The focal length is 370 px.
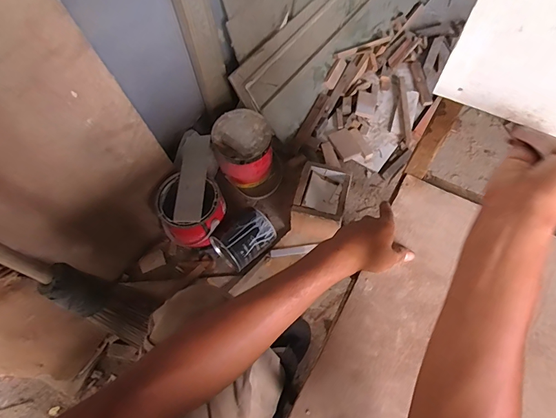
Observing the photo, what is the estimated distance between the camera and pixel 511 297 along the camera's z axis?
11.57 inches

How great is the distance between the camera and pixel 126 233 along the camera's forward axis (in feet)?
2.867

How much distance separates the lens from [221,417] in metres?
0.445

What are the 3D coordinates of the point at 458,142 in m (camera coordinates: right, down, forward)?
(0.534, -0.196, 1.078)

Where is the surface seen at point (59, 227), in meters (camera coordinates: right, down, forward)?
(-0.432, 0.036, 0.739)

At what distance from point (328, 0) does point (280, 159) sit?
491mm

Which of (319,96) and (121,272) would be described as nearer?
(121,272)

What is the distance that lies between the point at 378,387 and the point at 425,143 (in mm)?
311

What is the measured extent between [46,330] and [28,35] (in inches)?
21.32

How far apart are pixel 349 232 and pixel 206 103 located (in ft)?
2.328

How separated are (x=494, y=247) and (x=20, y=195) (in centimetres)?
71.8

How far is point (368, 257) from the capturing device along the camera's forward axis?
1.354ft

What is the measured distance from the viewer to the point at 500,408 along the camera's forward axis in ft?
0.939

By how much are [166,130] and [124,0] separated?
32.9 centimetres

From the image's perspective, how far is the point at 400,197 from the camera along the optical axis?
536 millimetres

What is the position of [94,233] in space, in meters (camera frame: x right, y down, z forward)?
(-0.398, 0.054, 0.808)

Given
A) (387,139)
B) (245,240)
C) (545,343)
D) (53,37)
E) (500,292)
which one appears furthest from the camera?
(387,139)

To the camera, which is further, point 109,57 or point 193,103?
point 193,103

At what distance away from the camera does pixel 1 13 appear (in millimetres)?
508

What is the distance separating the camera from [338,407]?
0.420 meters

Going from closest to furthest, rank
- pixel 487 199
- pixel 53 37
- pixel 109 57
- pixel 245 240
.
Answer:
1. pixel 487 199
2. pixel 53 37
3. pixel 109 57
4. pixel 245 240

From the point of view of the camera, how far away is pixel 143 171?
82.7cm

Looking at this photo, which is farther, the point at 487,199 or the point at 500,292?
the point at 487,199
